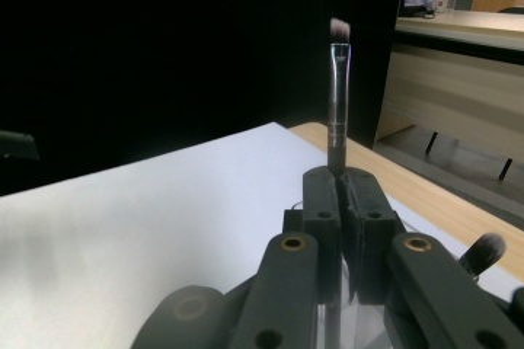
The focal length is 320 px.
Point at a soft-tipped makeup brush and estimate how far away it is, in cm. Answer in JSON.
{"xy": [339, 26], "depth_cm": 10.6}
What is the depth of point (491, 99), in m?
1.295
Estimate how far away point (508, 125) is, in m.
1.280
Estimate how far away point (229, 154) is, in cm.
53.5
